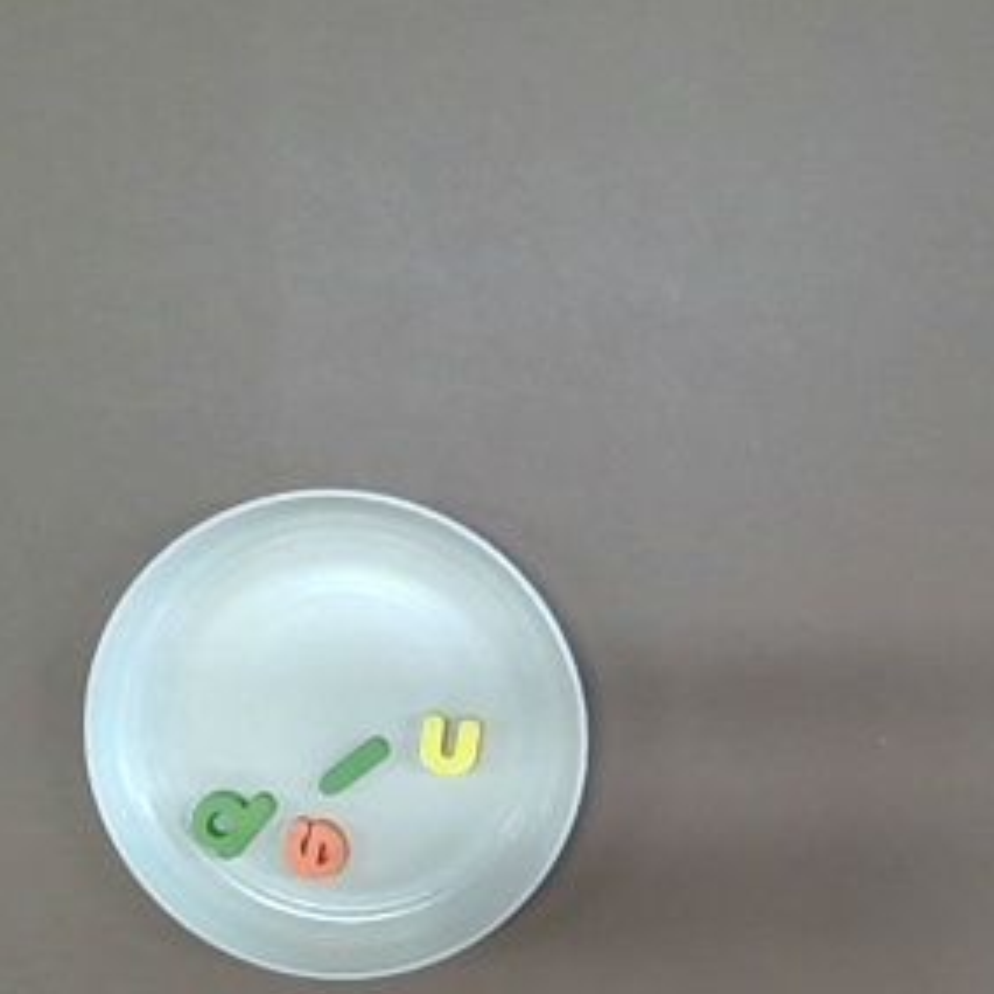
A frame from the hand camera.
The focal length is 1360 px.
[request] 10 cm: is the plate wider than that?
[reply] yes
